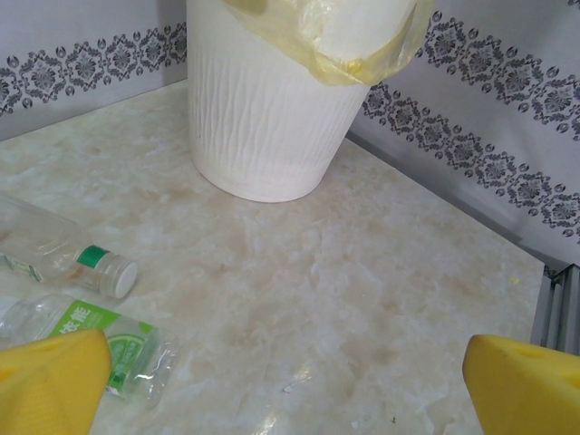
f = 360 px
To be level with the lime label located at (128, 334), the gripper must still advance 0.155m.
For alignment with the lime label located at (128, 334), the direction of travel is left.
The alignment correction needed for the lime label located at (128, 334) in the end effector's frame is 0.133m left and 0.145m down.
